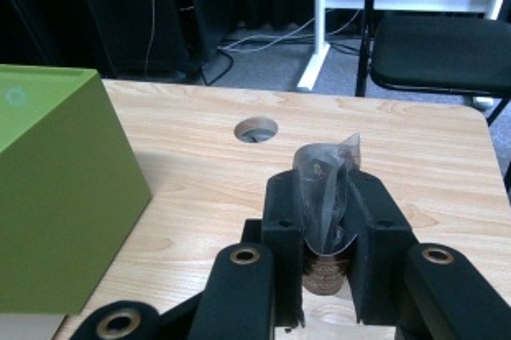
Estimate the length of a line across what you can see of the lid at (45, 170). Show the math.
Real size ≈ 17.1 cm
Edges: (45, 68), (45, 312)
Apparent size = 312 - 68 = 244 px
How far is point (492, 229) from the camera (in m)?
0.289
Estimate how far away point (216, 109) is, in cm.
44.1
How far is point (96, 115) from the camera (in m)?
0.250
